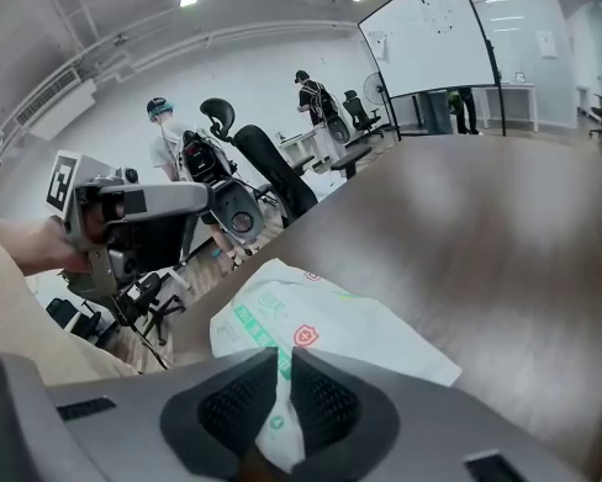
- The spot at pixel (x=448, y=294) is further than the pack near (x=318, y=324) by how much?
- 0.02 meters
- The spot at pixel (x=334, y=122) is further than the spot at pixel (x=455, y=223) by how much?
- 2.53 meters
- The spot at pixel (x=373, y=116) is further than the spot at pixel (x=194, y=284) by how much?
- 1.92 meters
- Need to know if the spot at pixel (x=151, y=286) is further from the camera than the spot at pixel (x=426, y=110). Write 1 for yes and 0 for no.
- 0
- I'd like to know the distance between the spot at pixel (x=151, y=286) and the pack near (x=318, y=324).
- 1.96 meters
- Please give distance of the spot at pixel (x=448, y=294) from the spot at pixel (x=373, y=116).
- 5.11 meters
